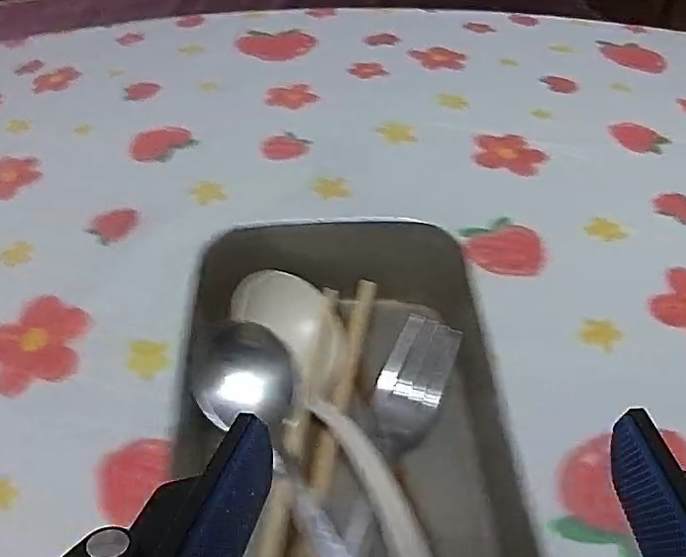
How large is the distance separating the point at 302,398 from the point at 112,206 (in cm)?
21.8

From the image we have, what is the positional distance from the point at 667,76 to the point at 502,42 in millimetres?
181

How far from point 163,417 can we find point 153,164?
21.7 cm

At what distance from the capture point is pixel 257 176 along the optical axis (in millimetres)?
409

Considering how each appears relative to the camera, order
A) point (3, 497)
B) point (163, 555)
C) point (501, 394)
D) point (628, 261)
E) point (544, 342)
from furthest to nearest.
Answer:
1. point (628, 261)
2. point (544, 342)
3. point (3, 497)
4. point (501, 394)
5. point (163, 555)

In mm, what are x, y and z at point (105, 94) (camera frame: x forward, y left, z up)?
(509, 222, 164)

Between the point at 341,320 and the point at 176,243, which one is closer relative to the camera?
the point at 341,320

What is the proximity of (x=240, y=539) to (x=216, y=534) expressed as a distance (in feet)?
0.036

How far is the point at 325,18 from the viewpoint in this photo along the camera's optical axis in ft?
2.048

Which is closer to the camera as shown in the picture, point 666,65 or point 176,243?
point 176,243

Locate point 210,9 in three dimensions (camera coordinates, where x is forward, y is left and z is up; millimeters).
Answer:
(961, 242, 456)

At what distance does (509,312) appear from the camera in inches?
12.55

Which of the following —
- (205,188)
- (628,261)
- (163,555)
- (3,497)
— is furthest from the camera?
(205,188)

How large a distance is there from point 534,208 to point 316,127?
17.8 cm

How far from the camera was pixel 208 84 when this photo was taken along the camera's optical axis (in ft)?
1.686

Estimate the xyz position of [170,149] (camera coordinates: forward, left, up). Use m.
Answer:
(0.437, 0.131, 0.094)

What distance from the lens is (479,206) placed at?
1.263 feet

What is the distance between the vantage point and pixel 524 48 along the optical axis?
0.576 metres

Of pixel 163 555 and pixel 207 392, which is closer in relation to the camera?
pixel 163 555

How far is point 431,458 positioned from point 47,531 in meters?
0.177

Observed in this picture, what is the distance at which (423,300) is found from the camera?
1.038ft

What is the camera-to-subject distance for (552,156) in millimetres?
429

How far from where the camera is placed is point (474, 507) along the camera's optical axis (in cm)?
23.8
